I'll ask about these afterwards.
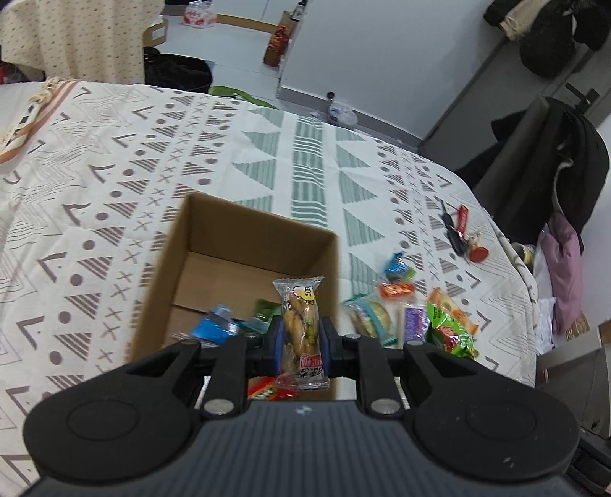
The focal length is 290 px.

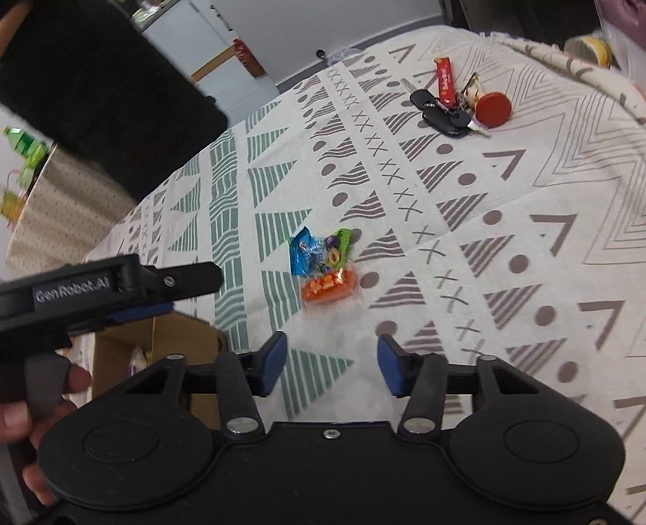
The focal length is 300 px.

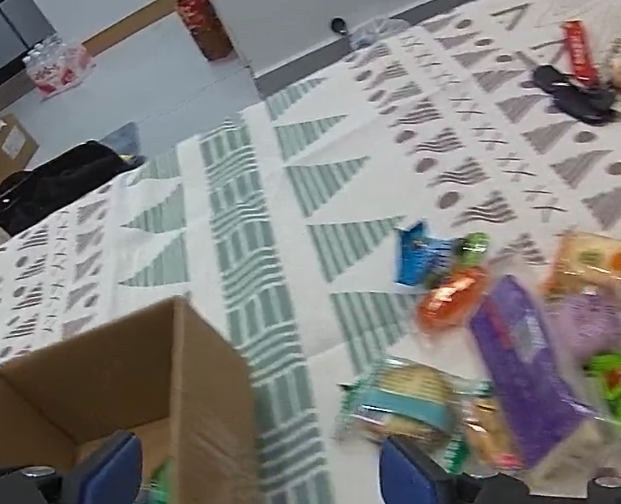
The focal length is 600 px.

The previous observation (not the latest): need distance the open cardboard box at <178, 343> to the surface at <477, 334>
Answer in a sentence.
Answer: From the open cardboard box at <178, 343> to the surface at <477, 334> it is 25.1 centimeters.
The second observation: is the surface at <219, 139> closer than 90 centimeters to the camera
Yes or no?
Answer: yes
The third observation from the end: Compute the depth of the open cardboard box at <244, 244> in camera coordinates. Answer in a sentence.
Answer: Measured from the camera, the open cardboard box at <244, 244> is 30.1 centimeters away.
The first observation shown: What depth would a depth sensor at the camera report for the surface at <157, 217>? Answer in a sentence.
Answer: The surface at <157, 217> appears at a camera distance of 33.2 centimeters.
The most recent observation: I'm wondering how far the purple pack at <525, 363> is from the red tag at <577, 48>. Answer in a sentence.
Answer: The direct distance between the red tag at <577, 48> and the purple pack at <525, 363> works out to 32.5 centimeters.
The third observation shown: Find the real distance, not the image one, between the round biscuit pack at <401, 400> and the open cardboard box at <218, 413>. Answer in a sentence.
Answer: Going straight from the round biscuit pack at <401, 400> to the open cardboard box at <218, 413> covers 10.0 centimeters.
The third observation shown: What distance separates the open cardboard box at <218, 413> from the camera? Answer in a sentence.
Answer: Judging by eye, the open cardboard box at <218, 413> is 30.3 centimeters from the camera.
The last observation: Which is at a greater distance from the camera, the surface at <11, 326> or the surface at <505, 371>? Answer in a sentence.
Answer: When the surface at <11, 326> and the surface at <505, 371> are compared by camera distance, the farther is the surface at <11, 326>.
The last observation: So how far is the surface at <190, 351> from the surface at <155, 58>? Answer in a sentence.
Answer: Measured point to point, the surface at <190, 351> and the surface at <155, 58> are 219.6 centimeters apart.
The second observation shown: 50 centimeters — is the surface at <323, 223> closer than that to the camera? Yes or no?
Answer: yes
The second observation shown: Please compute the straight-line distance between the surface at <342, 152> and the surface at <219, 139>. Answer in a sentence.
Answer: The actual distance between the surface at <342, 152> and the surface at <219, 139> is close to 28.1 centimeters.
